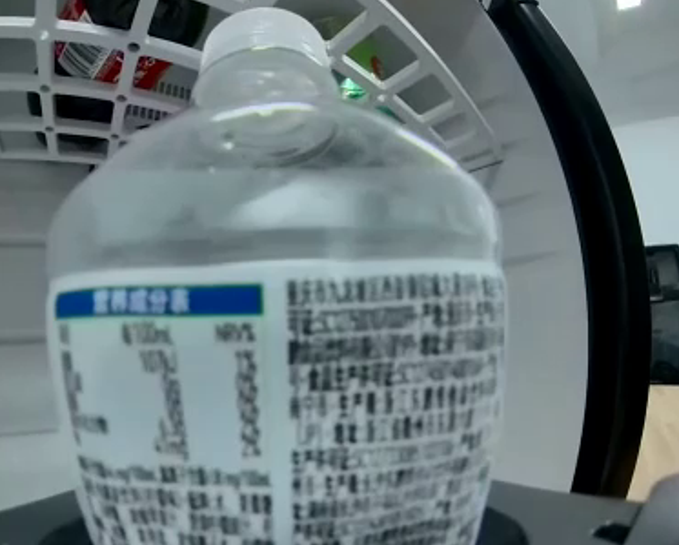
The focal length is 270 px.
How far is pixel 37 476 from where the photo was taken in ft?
0.222

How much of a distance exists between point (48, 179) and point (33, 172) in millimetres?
11

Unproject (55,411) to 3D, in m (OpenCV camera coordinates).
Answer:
(-0.159, 0.074, 0.090)

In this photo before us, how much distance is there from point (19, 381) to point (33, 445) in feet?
0.131

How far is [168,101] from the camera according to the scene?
4.88 inches

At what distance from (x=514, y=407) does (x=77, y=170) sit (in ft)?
1.085

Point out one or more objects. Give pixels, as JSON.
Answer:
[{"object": "clear plastic bottle", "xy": [281, 403]}]

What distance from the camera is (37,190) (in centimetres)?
10.5

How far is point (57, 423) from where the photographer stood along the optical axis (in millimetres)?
88

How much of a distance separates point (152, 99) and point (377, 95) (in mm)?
105

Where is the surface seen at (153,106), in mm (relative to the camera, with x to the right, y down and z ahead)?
(-90, -92, 115)

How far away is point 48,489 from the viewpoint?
0.227ft

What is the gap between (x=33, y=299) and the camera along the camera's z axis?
95mm

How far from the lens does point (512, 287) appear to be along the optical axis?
0.179 metres

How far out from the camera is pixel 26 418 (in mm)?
76
